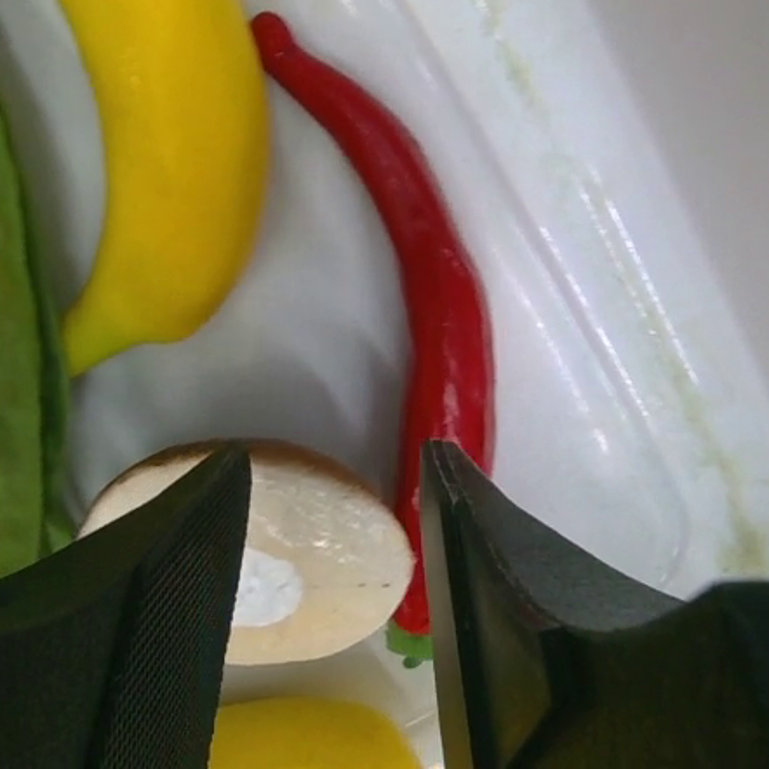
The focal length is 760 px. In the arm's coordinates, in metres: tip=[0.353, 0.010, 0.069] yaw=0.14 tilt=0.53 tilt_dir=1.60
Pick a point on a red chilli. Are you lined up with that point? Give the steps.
Red chilli: at (448, 399)
Spot straight below the gripper: (327, 362)
Offset right in the image ≈ 0.029 m
Offset up in the image ≈ -0.004 m
Image right, in the arm's axes = (cos(yaw), sin(yaw)) = (cos(0.14), sin(0.14)) = (0.990, 0.140)
Image up, in the arm's axes = (-sin(yaw), cos(yaw)) = (-0.140, 0.990)
Move = offset right * image right + offset up * image up = 0.029 * (0.990, 0.140) + (-0.004) * (-0.140, 0.990) = (0.029, 0.000) m
New position = tip + move = (0.353, 0.010) + (0.029, 0.000) = (0.382, 0.010) m
Distance to move = sqrt(0.029^2 + 0.000^2) = 0.029 m
Lined up (within 0.02 m)? 0.029 >= 0.02, so no
